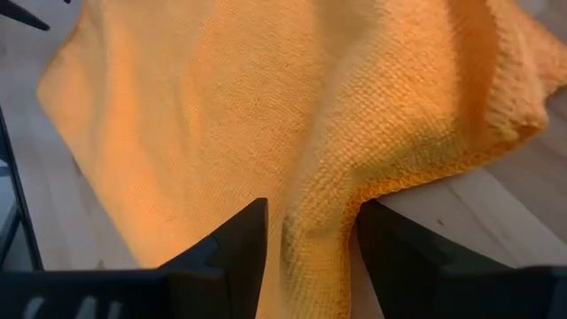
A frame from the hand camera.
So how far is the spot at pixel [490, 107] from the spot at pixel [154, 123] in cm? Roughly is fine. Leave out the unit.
17
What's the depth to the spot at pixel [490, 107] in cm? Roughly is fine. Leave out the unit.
9
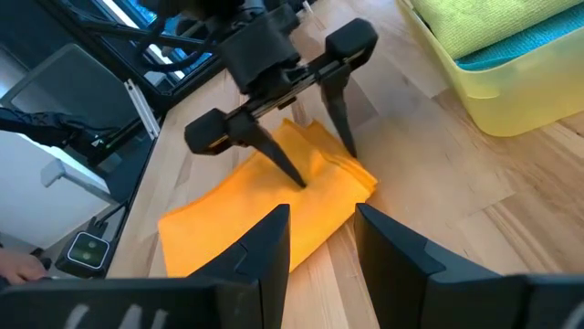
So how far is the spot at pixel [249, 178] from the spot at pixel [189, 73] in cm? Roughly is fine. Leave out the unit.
55
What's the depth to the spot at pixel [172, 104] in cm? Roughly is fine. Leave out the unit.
73
